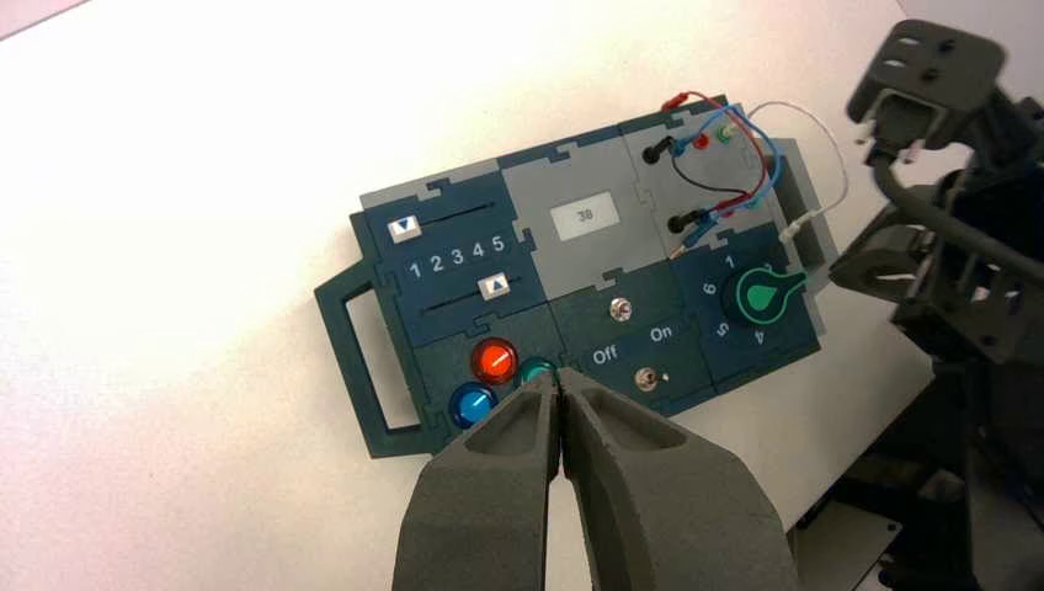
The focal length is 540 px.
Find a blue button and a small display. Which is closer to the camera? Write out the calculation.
Blue button: at (473, 400), depth ≈ 35.1 cm
Small display: at (589, 214), depth ≈ 39.2 cm
Comparison: 35.1 < 39.2
Closer: blue button
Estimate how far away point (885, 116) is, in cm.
23.2
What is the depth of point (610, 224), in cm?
39.4
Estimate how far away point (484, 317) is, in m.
0.367
